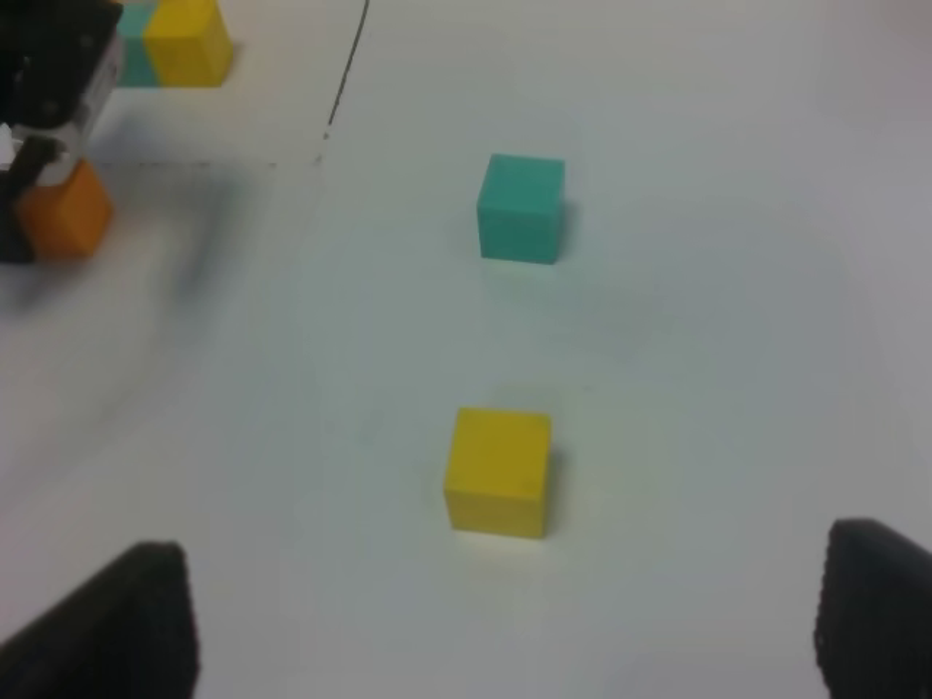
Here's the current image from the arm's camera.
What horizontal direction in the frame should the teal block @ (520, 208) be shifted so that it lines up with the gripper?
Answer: left
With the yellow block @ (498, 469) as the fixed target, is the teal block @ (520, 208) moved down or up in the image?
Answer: down
